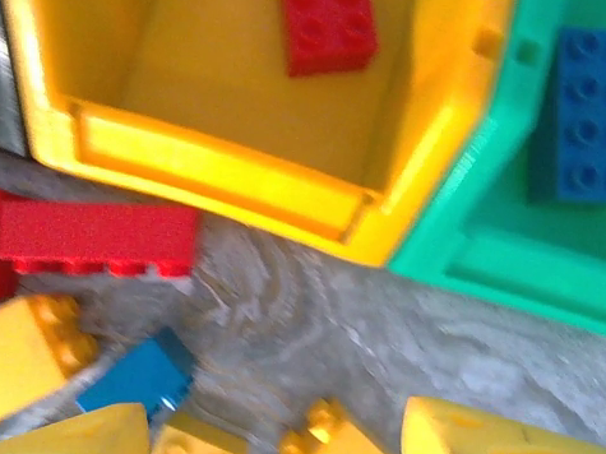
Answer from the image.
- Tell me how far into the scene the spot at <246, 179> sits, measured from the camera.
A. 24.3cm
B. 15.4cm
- B. 15.4cm
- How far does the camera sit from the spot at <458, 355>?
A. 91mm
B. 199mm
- B. 199mm
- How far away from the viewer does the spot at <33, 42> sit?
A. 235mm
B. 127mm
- B. 127mm
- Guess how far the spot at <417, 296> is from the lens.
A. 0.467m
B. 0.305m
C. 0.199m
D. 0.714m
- C. 0.199m
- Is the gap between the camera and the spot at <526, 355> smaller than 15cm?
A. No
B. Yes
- A. No
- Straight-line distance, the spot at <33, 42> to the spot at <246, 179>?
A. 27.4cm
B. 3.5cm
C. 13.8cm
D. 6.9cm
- D. 6.9cm
